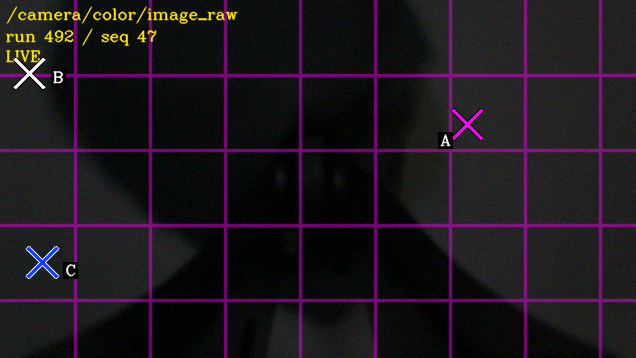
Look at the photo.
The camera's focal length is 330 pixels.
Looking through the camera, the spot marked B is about 16.6 cm away.
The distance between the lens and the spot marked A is 18.9 cm.
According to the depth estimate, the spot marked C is 16.7 cm from the camera.
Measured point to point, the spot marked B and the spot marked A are 23.2 cm apart.
